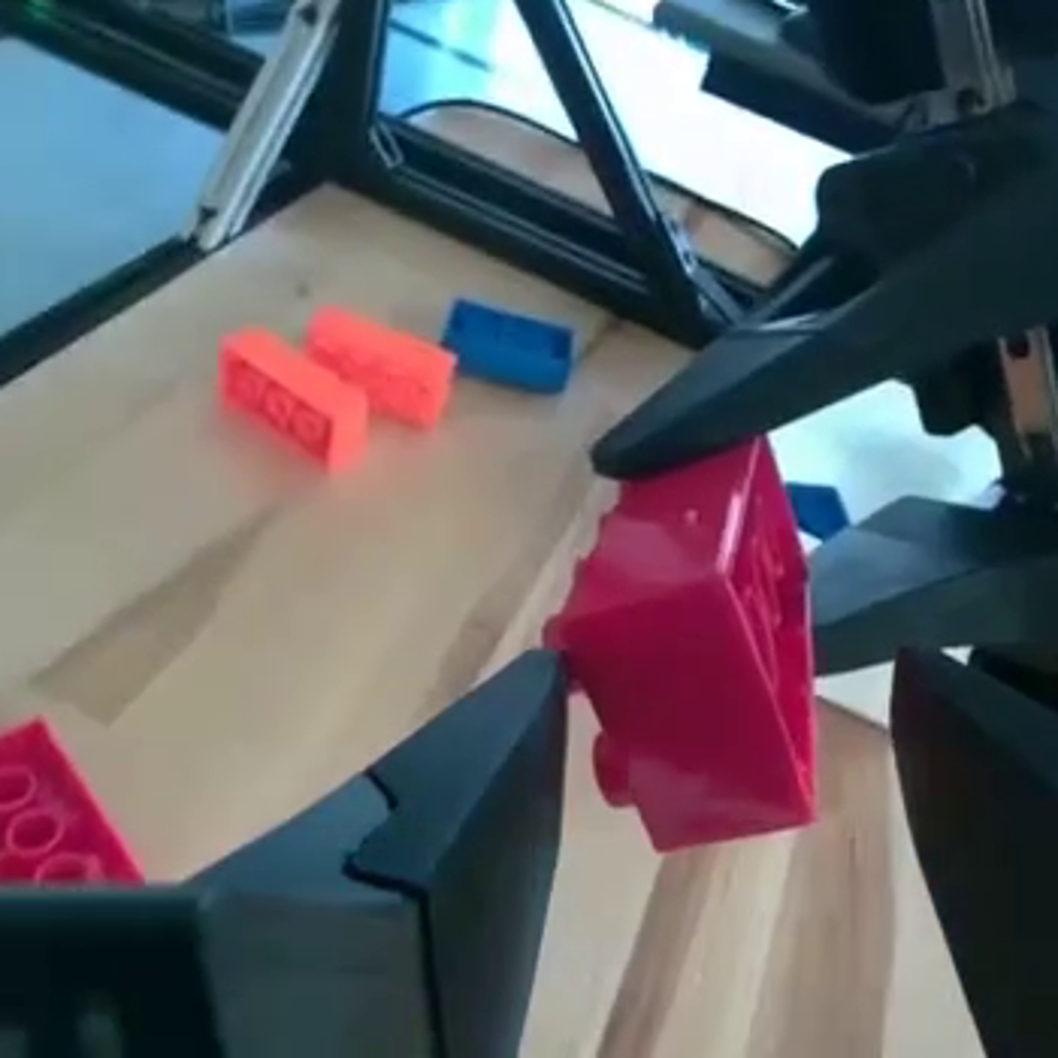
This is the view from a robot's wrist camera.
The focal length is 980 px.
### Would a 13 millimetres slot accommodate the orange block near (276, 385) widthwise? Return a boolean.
false

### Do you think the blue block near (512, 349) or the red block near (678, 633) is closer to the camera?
the red block

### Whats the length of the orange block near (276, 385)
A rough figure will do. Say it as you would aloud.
seventy-one millimetres

